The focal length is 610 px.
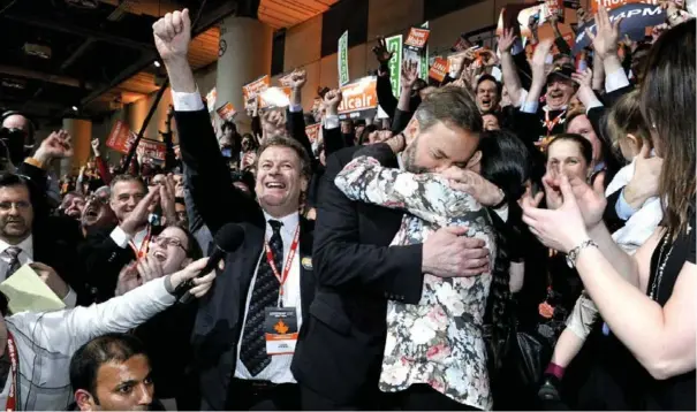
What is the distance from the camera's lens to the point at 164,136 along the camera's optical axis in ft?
26.5

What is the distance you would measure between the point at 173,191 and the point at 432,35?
7418mm

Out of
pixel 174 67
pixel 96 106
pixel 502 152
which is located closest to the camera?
pixel 502 152

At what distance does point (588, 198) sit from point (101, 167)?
6.49m

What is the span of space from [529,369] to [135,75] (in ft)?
59.1

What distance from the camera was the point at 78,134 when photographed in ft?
69.2

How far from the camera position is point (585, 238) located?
4.31ft

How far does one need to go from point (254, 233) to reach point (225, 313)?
358 millimetres

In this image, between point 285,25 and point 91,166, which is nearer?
point 91,166

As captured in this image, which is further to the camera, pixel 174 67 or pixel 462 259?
pixel 174 67

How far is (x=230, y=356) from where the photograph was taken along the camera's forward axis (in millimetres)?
2172

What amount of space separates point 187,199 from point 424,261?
5.30ft

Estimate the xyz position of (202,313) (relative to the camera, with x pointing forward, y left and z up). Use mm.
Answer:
(2309, 552, -406)

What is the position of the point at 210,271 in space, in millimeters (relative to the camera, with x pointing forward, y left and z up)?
(2100, 474, -223)

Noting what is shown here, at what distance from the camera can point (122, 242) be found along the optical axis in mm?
2998

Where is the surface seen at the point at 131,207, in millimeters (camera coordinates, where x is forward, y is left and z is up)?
(3709, 1312, -10)

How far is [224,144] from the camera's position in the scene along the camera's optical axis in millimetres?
6840

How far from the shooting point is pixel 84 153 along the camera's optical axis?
20.9 metres

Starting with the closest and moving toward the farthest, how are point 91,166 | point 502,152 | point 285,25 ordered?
1. point 502,152
2. point 91,166
3. point 285,25

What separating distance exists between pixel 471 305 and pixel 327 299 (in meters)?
0.43

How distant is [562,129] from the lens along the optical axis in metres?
3.76

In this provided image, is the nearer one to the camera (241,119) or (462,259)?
(462,259)

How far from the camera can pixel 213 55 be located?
16.2 m
